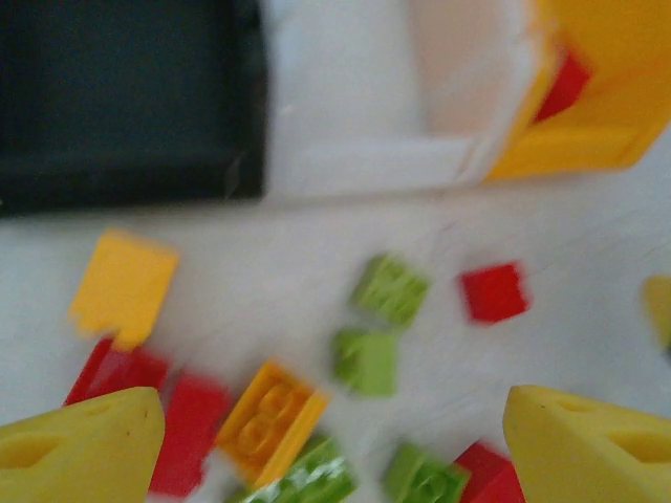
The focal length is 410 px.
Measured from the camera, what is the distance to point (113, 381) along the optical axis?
0.17 metres

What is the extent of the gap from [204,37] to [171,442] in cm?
19.8

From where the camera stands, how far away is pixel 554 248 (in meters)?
0.28

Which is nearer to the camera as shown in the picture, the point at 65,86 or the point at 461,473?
the point at 65,86

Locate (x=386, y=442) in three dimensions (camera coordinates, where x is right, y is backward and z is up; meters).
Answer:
(0.032, -0.231, -0.107)

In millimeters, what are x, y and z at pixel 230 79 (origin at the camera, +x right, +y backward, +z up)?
(-45, -185, 79)

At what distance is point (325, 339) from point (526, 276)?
144mm

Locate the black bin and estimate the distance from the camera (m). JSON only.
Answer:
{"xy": [126, 94], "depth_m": 0.201}

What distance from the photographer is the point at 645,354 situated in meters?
0.30

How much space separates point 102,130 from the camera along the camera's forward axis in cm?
19.7

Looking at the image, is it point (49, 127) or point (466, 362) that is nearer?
point (49, 127)

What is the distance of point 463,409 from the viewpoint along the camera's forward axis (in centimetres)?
24.8

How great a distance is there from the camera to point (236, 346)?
8.29 inches

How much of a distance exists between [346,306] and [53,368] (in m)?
0.14

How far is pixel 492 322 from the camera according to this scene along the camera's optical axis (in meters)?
0.24

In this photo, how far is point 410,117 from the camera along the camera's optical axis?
25.0cm

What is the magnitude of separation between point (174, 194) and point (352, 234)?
3.95 inches

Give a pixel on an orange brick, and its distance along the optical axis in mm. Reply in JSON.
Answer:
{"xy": [271, 419], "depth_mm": 189}
